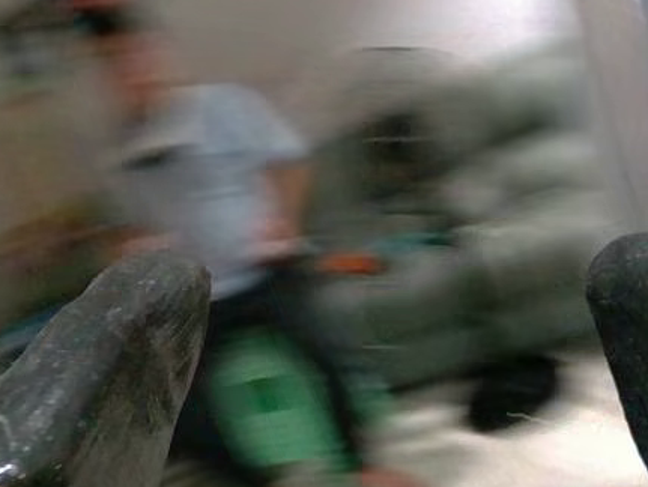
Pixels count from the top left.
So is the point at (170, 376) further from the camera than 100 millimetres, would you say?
Nope.

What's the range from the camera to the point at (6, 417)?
6.2 centimetres.

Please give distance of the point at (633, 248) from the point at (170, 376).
7.0 centimetres.

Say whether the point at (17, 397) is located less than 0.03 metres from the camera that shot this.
Nope.

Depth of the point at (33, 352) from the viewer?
6.9 centimetres.

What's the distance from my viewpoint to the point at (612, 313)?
8.8 centimetres.

